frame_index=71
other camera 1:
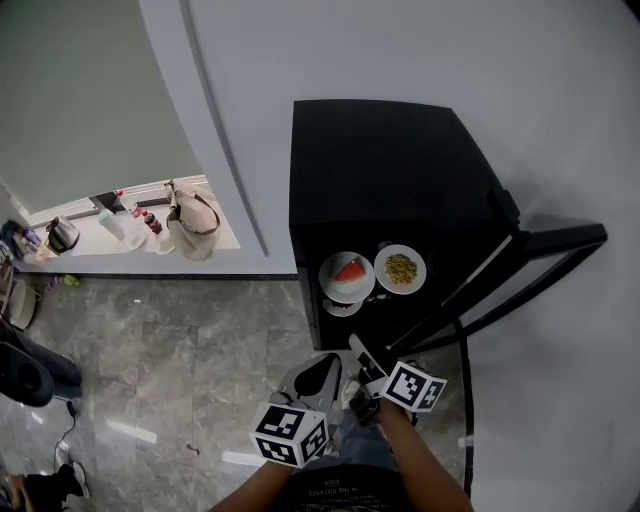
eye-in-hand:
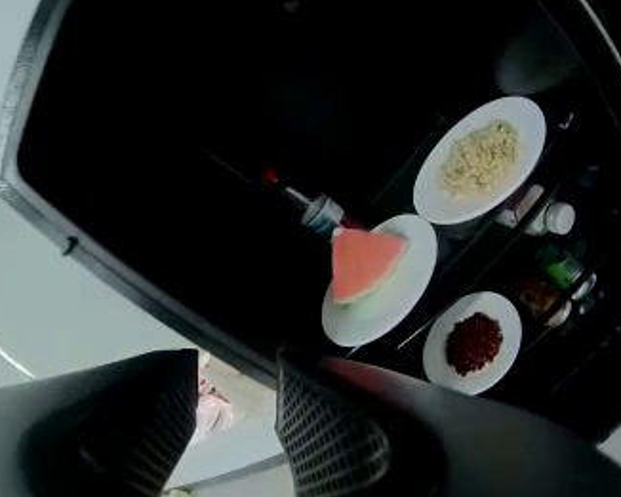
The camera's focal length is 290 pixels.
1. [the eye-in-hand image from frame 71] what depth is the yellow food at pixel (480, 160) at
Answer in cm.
25.0
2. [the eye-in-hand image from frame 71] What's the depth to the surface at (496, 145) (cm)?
24.4
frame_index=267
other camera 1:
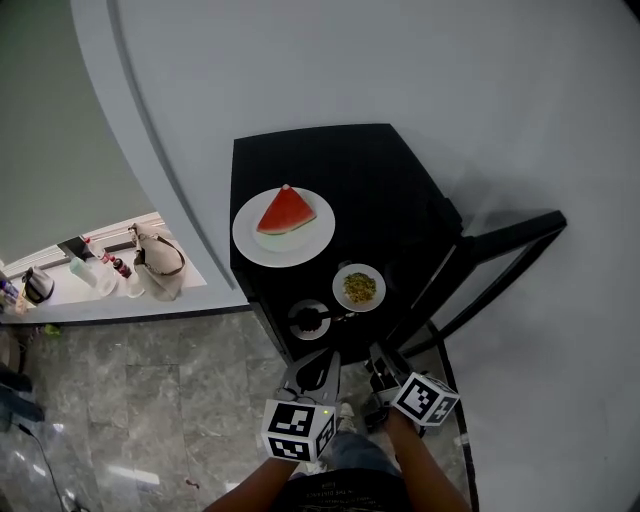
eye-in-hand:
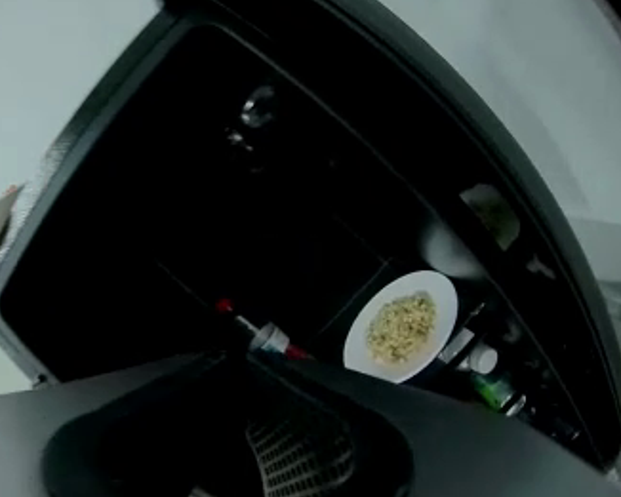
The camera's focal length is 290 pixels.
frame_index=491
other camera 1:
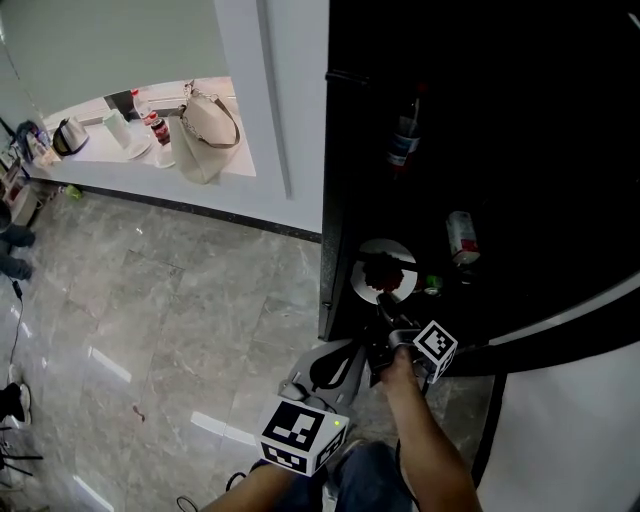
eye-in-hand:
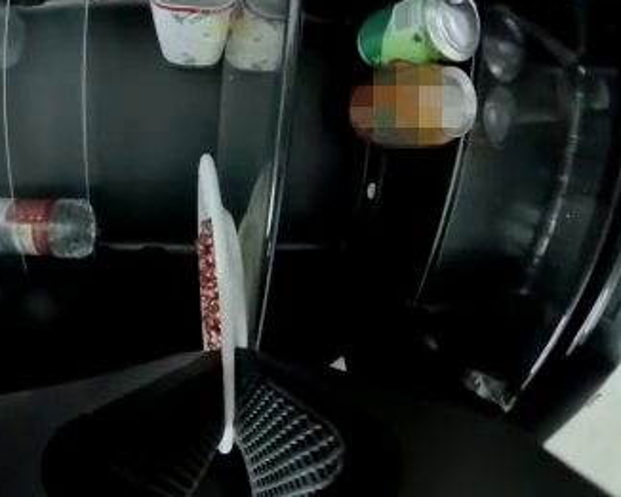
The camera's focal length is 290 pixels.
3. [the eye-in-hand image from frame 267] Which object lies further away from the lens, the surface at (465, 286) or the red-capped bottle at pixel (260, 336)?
red-capped bottle at pixel (260, 336)
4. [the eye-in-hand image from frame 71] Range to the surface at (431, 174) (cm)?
31.9
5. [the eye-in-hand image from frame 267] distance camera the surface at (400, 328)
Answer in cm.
32.1
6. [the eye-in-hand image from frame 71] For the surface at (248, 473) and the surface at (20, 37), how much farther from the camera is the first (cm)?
80.8
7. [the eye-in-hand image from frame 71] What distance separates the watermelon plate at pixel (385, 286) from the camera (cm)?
28.4
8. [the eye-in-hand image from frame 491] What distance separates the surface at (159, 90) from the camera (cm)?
22.6
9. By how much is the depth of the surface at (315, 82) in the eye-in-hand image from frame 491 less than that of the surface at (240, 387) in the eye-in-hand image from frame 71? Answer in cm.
50.4
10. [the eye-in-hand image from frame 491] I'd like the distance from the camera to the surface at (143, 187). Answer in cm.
25.7
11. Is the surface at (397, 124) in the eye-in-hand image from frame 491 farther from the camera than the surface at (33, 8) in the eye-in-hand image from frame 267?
no
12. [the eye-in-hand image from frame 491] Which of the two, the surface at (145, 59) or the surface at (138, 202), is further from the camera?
surface at (138, 202)
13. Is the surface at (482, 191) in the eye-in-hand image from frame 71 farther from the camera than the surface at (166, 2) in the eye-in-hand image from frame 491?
yes
